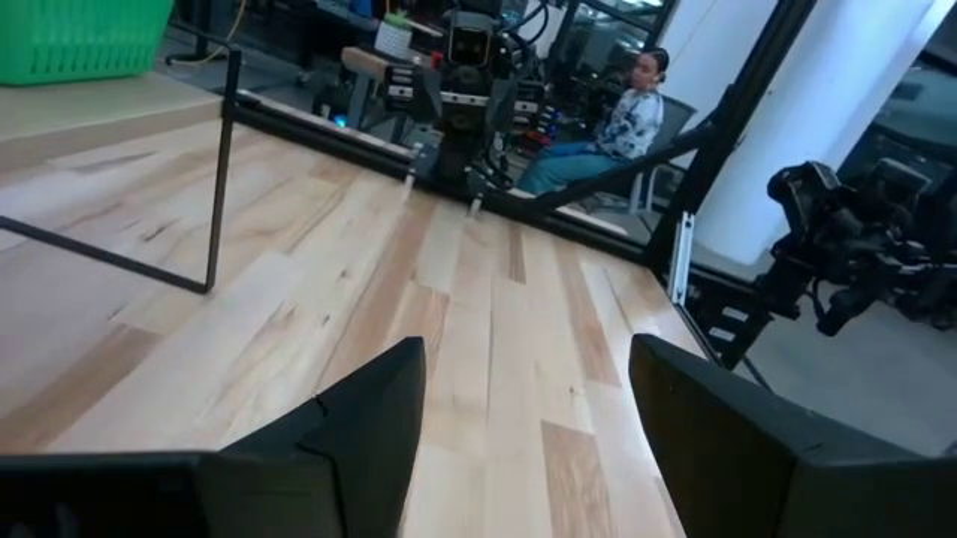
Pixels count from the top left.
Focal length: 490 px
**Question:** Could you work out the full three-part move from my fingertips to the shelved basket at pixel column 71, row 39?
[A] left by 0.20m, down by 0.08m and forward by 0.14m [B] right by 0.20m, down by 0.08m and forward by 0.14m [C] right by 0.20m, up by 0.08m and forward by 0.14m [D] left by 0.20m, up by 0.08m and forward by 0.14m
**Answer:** D

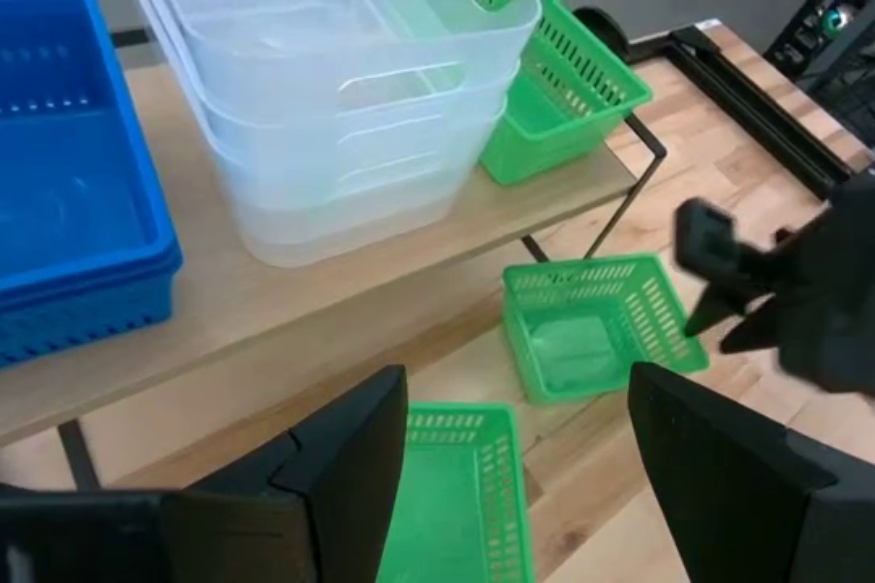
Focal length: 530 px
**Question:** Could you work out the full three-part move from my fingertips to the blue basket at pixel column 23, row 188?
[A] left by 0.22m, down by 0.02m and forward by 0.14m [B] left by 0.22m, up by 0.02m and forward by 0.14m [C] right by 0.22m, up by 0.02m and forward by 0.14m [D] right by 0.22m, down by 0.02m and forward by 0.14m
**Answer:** B

